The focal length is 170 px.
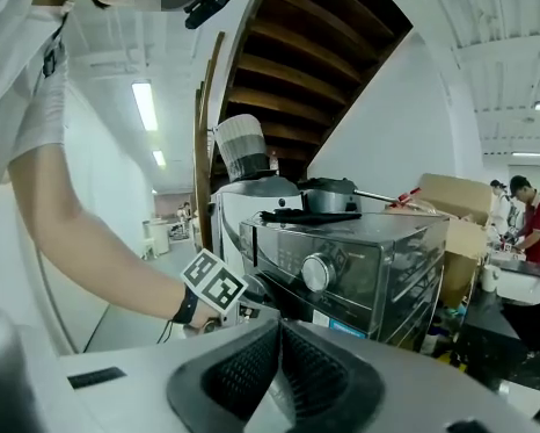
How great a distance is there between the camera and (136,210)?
308.2cm

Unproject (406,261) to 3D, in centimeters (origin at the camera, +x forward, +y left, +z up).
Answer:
(23.2, -22.1, -7.1)

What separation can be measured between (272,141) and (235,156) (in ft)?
2.85

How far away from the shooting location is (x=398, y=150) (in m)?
1.33

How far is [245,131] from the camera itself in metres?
1.14

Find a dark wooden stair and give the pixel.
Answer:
[306,57]

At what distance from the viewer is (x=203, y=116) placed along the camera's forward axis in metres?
1.71

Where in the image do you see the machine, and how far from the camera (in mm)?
(352, 260), 231 mm

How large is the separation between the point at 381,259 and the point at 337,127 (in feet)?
6.62

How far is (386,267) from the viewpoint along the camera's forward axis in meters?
0.20

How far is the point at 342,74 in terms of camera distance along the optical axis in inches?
51.85

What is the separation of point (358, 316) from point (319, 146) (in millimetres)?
2135

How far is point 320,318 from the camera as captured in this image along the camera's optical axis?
28.4cm

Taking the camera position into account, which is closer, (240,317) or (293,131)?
(240,317)

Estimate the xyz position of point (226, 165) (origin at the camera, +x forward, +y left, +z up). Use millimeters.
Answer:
(1302, 330, 387)

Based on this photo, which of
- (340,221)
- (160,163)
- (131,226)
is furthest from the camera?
(160,163)

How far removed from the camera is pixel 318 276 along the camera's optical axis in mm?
270

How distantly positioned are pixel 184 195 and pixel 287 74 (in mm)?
3594

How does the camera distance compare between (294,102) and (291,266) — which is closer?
(291,266)
